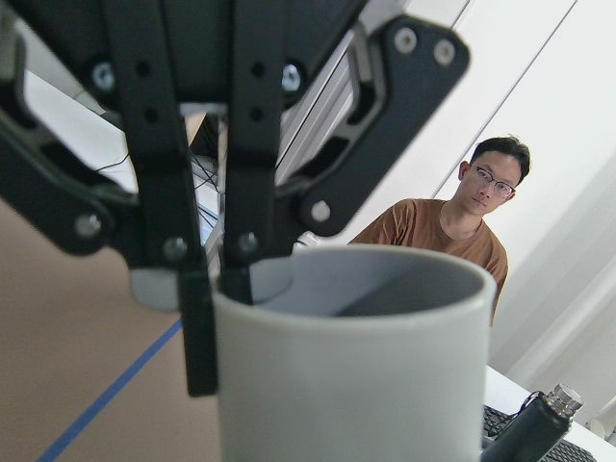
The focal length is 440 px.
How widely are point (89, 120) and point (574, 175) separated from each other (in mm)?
2254

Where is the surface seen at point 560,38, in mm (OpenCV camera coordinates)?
(1217, -923, 2146)

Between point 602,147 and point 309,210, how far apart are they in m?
2.637

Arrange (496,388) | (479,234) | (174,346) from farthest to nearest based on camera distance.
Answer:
(479,234), (496,388), (174,346)

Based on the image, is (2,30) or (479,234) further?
(479,234)

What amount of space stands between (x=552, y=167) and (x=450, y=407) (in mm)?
2558

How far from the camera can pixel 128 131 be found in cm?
9.2

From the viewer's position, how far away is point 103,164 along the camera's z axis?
1073mm

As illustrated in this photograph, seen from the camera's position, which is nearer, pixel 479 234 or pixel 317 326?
pixel 317 326

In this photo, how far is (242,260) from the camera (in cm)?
10.4

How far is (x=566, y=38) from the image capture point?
7.030ft

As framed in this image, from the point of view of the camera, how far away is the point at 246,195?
100 mm

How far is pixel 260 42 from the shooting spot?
0.090m

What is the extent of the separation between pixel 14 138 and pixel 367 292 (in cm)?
10.5

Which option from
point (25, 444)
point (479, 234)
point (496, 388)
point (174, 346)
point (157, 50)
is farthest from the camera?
point (479, 234)

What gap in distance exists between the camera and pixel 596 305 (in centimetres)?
204.6

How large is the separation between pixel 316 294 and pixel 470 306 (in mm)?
59

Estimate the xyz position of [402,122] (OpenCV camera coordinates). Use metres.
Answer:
(0.022, -0.025, 0.106)

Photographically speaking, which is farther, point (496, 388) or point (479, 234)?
point (479, 234)

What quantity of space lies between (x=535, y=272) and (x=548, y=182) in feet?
1.654

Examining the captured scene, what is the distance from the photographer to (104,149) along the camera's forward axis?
44.99 inches

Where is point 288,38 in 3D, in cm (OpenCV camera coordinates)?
(-0.4, -4.0, 9.3)

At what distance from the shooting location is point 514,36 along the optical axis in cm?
217.3
